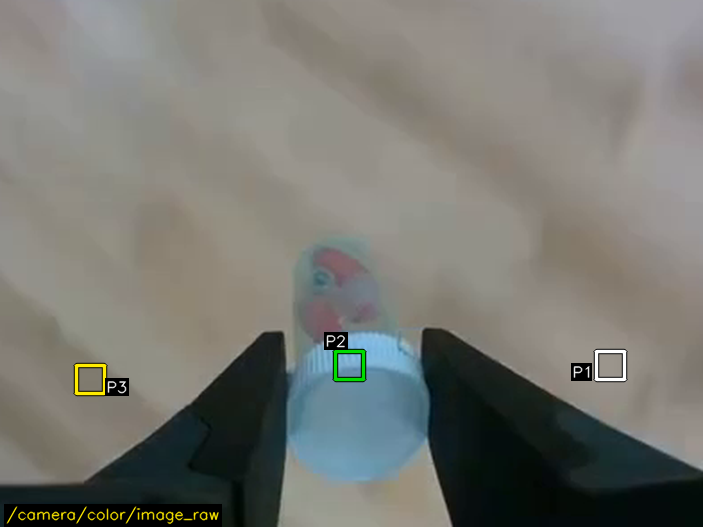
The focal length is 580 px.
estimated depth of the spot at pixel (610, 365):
0.24 m
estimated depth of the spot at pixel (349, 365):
0.09 m
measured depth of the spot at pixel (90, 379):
0.29 m
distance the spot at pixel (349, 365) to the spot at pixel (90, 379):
0.24 m
